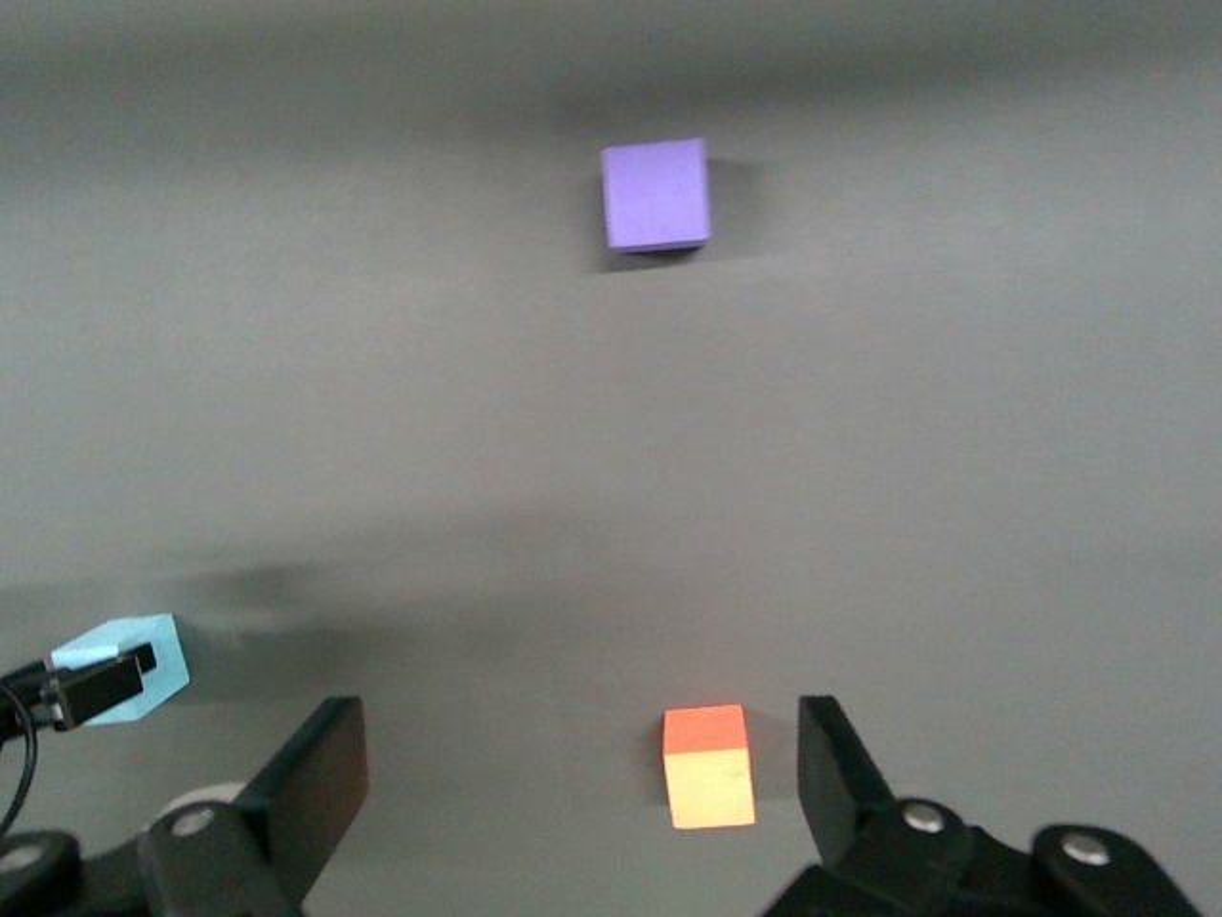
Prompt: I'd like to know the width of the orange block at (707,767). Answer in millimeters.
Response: 65

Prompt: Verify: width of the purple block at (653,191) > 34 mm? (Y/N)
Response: Y

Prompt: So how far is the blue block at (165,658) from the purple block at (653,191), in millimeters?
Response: 523

